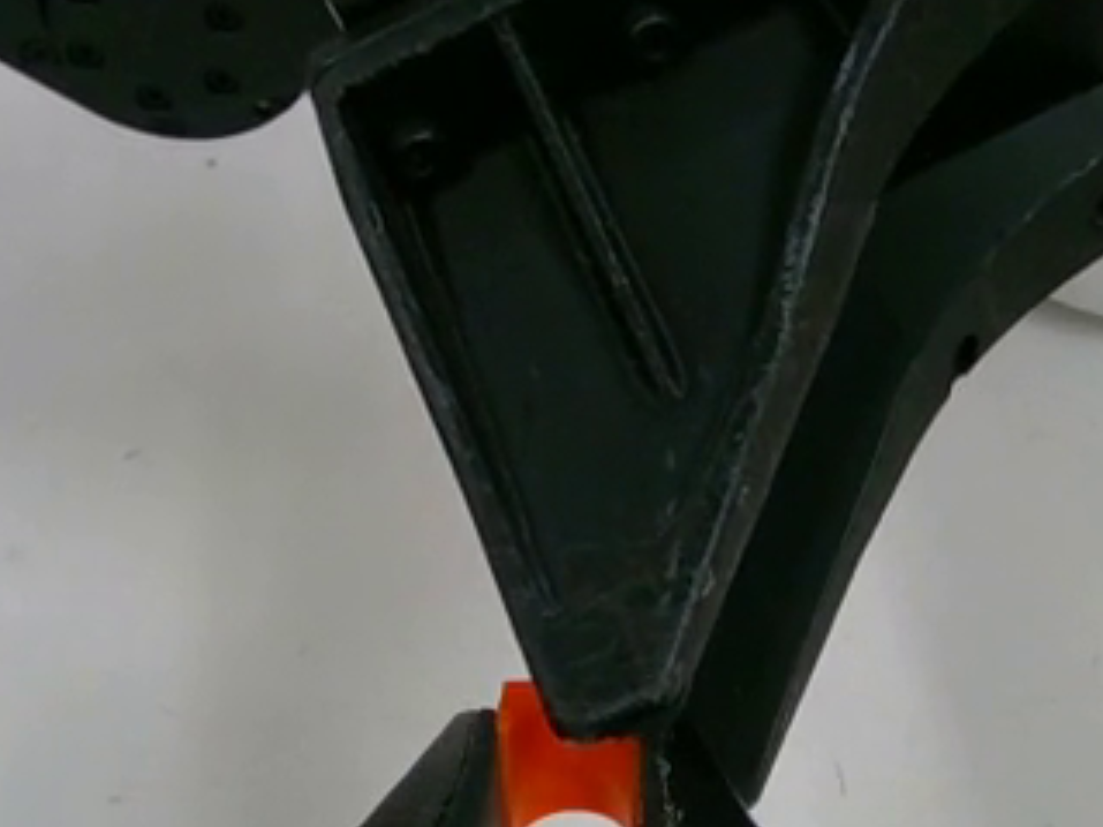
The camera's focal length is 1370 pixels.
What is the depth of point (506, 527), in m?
0.139
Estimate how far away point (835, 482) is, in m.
0.170
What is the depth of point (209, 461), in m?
0.489
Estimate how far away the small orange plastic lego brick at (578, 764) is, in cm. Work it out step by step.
Real size ≈ 1.3 cm
Edges: (499, 764), (641, 764)
Apparent size = 641 - 499 = 142 px
Distance from the camera = focal length · real size / apparent size = 1370 · 1.3 / 142 = 12.5 cm
